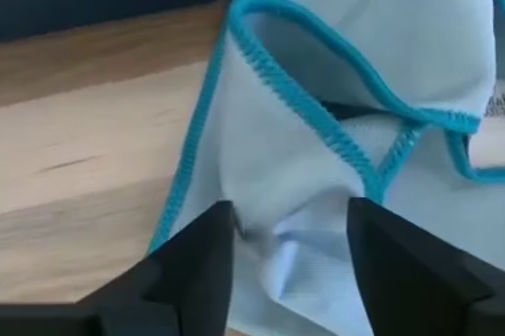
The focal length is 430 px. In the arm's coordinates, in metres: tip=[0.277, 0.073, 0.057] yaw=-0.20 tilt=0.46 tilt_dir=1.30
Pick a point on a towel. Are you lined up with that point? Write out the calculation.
Towel: pixel (441, 20)
Where the gripper would land: (285, 216)
Gap right in the picture: about 0.060 m
Gap up in the picture: about 0.067 m
Picture right, in the arm's axes = (cos(yaw), sin(yaw)) = (cos(-0.20), sin(-0.20)) = (0.980, -0.199)
Picture up, in the arm's axes = (-sin(yaw), cos(yaw)) = (0.199, 0.980)
Move = gap right * picture right + gap up * picture up = 0.060 * (0.980, -0.199) + 0.067 * (0.199, 0.980) = (0.072, 0.054) m
Goal = tip + move = (0.277, 0.073) + (0.072, 0.054) = (0.349, 0.127) m
Distance to move = sqrt(0.072^2 + 0.054^2) = 0.090 m
Lined up (within 0.02 m)? 0.090 >= 0.02, so no
